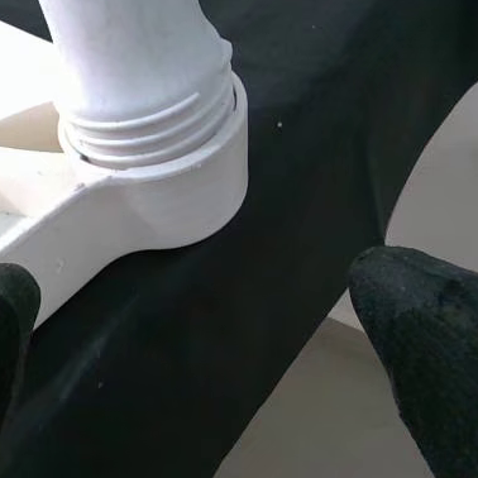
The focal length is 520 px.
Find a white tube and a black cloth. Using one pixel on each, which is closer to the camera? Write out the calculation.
White tube: pixel (144, 96), depth ≈ 14.0 cm
Black cloth: pixel (361, 19), depth ≈ 24.6 cm
Comparison: 14.0 < 24.6
Answer: white tube
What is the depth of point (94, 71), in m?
0.140
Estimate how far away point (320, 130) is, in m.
0.224
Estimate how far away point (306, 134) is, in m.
0.218
